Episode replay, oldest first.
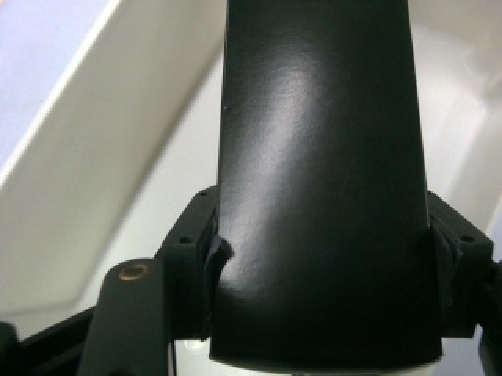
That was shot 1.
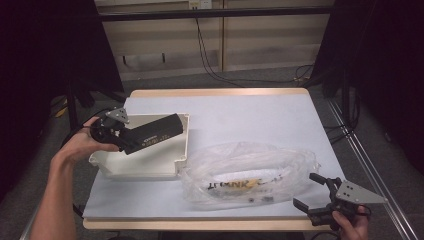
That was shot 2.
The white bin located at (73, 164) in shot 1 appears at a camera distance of 181 millimetres.
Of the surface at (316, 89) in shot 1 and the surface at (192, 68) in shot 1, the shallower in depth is the surface at (316, 89) in shot 1.
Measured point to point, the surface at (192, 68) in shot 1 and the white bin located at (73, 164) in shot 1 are 96 millimetres apart.
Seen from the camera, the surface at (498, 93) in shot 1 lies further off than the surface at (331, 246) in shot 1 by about 108 millimetres.
